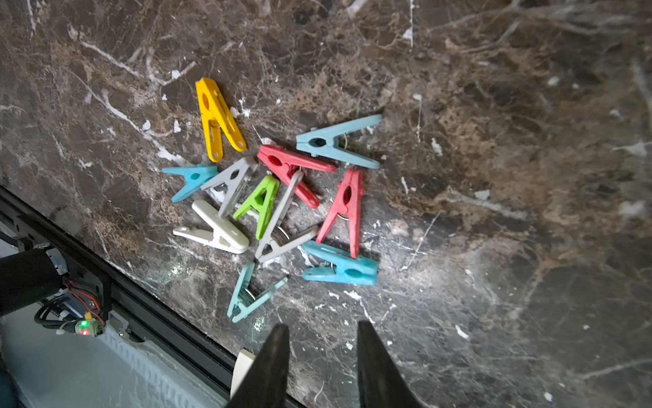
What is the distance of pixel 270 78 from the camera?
0.16 meters

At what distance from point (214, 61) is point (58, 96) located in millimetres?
222

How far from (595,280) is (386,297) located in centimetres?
11.1

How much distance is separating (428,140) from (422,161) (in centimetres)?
1.2

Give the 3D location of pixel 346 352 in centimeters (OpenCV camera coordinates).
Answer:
(1.7, 11.2, 19.3)

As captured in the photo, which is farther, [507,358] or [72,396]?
[72,396]

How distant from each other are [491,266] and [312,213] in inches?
4.61

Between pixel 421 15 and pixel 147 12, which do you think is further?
pixel 147 12

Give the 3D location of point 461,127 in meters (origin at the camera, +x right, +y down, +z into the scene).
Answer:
(0.075, -0.040, 0.132)

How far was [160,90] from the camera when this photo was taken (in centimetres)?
20.0

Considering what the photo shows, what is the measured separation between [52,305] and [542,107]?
562mm

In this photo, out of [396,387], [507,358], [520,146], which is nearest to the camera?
[396,387]

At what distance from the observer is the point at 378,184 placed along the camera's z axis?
15.4 centimetres

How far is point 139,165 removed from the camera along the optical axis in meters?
0.23

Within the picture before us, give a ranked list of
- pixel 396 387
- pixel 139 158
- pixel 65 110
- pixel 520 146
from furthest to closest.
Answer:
pixel 65 110, pixel 139 158, pixel 520 146, pixel 396 387

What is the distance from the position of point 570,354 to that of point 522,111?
13.2cm

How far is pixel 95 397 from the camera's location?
0.38 m

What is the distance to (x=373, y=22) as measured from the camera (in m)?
0.14

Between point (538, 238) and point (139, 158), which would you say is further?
point (139, 158)

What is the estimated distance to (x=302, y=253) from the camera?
0.612 feet

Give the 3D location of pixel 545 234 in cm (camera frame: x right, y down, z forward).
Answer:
(11.9, 1.6, 12.9)

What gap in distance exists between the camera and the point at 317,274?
0.17m

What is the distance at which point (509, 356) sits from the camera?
15.0cm
